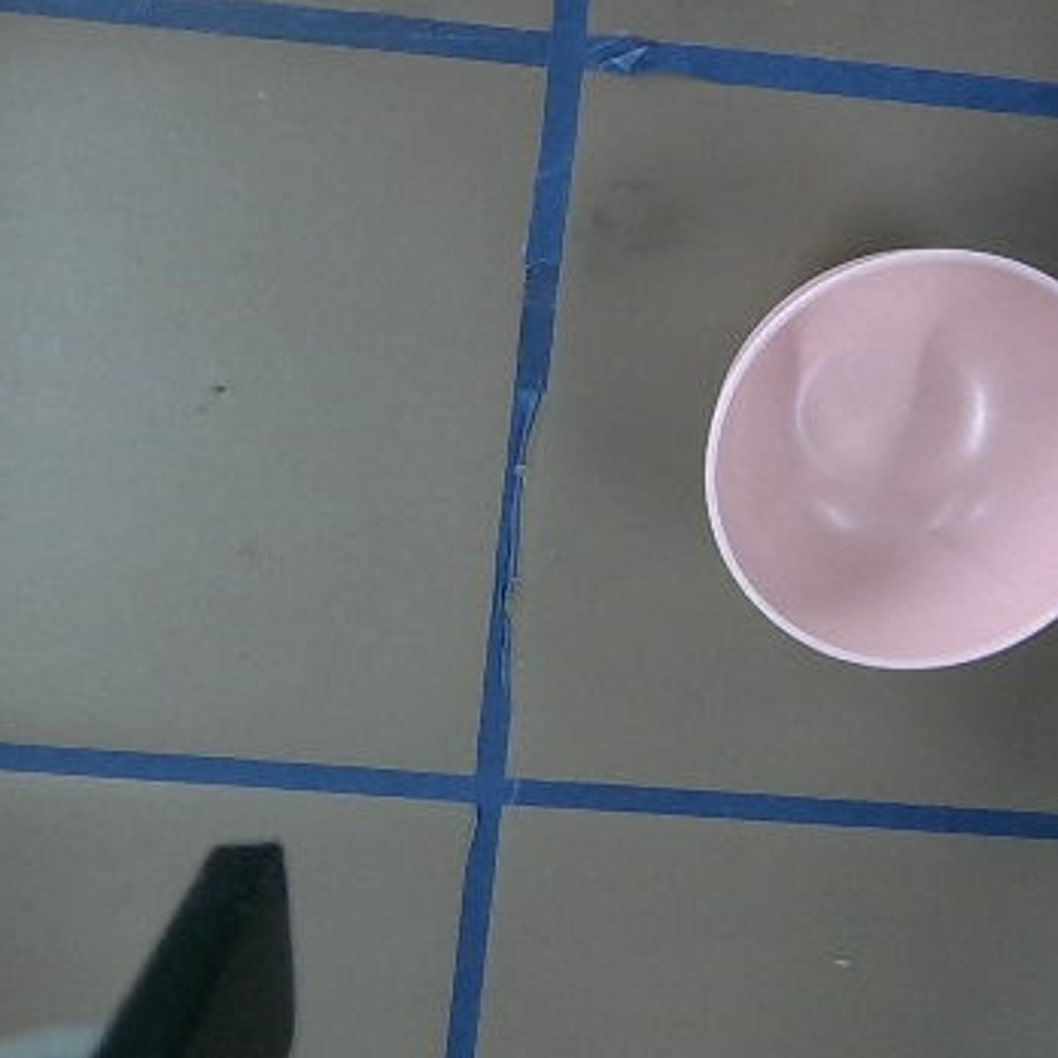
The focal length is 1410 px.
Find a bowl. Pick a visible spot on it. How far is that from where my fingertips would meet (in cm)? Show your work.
Where the fingertips would meet: at (710, 868), depth ≈ 16.0 cm
Bowl: at (925, 439), depth ≈ 43.1 cm
Ahead = object depth - fingertip depth = 43.1 - 16.0 = 27.1 cm
Right of the fingertips ≈ 8.6 cm
Down from the fingertips ≈ -3.4 cm
Distance = sqrt(ahead^2 + right^2 + down^2) = sqrt(27.1^2 + 8.6^2 + (-3.4)^2) = 28.6 cm
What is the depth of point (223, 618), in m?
0.44
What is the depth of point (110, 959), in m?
0.47
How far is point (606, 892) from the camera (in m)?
0.47
